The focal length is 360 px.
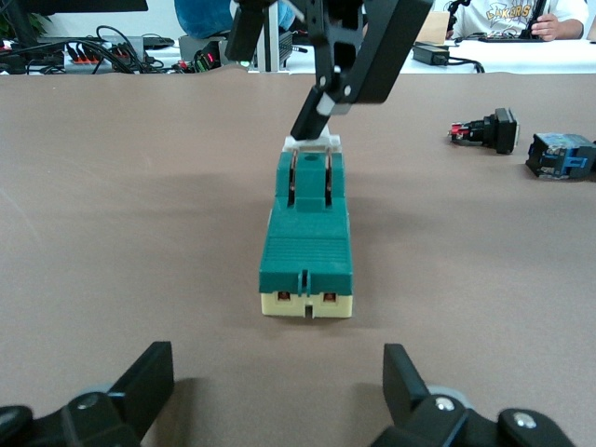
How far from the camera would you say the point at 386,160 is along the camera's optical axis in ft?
1.11

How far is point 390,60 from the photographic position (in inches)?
7.47

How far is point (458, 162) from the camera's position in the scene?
338 mm

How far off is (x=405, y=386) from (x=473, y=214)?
17.7cm

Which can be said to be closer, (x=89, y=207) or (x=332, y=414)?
(x=332, y=414)

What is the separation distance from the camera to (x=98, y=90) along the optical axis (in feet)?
1.90

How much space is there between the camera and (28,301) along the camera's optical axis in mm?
185

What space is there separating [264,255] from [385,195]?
0.473 feet

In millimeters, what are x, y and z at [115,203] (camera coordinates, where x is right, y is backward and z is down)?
(-140, -270, -18)

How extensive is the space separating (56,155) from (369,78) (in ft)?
1.03

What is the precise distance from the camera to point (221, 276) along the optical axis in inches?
7.96

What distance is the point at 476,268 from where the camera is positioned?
0.681 feet

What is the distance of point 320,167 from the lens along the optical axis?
214 millimetres

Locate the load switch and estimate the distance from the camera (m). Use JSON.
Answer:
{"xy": [306, 244], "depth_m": 0.177}

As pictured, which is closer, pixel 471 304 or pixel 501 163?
pixel 471 304

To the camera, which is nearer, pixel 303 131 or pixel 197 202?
pixel 303 131

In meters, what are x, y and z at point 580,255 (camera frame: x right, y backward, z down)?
(0.171, -0.218, 0.017)

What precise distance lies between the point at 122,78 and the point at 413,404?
735 millimetres
